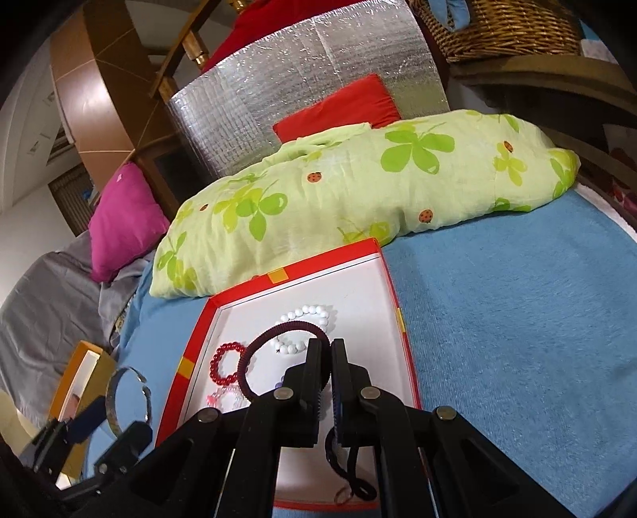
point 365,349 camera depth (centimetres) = 21
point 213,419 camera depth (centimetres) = 6
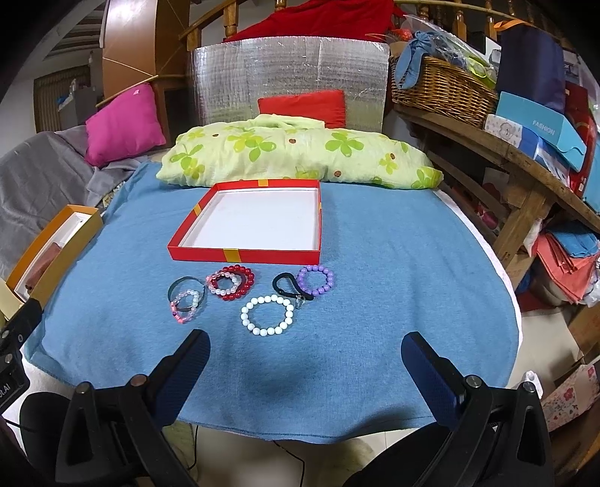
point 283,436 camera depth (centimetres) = 20
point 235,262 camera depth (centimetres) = 37
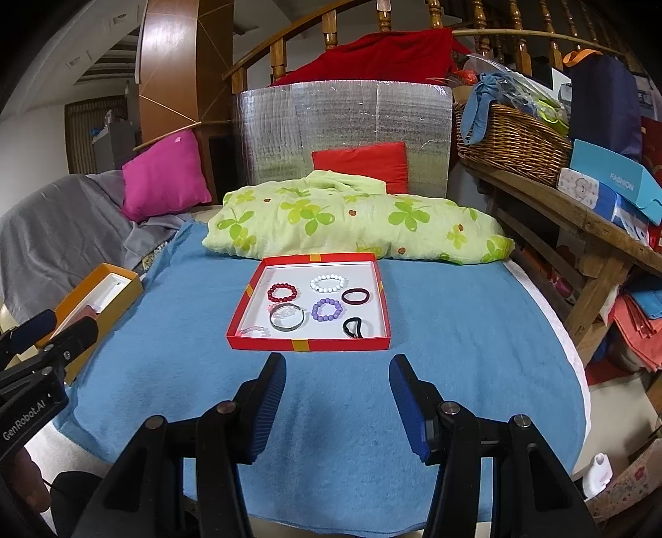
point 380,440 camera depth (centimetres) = 27
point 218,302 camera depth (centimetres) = 51
